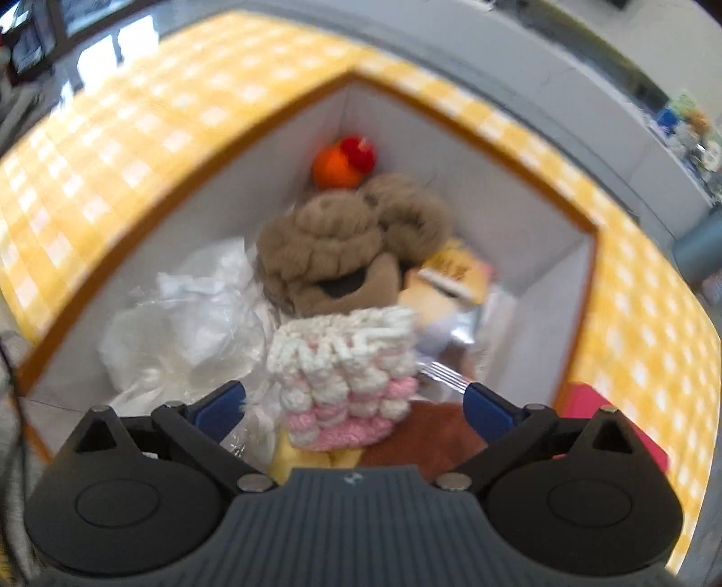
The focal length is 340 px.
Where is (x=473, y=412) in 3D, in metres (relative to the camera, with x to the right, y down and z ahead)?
(0.042, 0.044, 0.115)

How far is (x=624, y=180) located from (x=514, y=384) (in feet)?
5.29

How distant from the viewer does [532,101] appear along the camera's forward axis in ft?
4.03

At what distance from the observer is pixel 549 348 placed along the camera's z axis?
0.20m

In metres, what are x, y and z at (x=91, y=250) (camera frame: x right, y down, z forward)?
(-0.247, -0.042, 0.237)

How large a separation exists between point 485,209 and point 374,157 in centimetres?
9.7

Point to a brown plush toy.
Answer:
(333, 244)

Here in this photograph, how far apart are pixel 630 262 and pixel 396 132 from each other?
1.222 feet

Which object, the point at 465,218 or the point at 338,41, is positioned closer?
the point at 465,218

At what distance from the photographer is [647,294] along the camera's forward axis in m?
0.34

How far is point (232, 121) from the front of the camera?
319mm

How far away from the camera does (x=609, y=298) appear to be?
0.32 meters

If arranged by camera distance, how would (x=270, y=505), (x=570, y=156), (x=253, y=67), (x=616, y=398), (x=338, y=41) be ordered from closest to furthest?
(x=270, y=505) → (x=616, y=398) → (x=253, y=67) → (x=338, y=41) → (x=570, y=156)

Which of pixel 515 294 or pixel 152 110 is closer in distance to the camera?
pixel 515 294

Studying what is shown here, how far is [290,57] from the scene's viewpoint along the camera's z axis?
390mm

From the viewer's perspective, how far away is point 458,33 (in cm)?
115.6

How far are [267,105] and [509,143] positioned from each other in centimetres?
30.8

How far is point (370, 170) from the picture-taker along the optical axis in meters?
0.27
